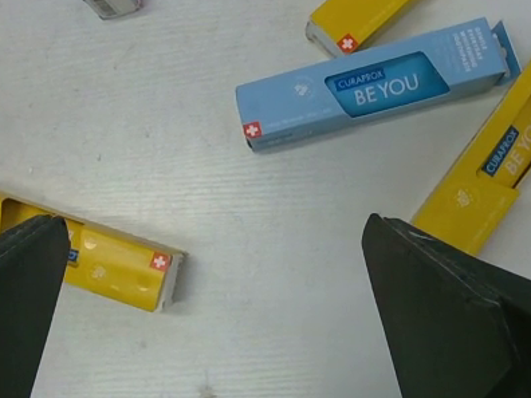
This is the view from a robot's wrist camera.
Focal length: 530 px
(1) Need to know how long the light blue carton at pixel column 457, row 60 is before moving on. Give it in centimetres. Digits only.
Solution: 17.0
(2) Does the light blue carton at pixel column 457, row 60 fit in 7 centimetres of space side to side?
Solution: yes
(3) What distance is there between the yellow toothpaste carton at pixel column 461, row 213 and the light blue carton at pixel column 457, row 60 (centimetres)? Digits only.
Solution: 9.1
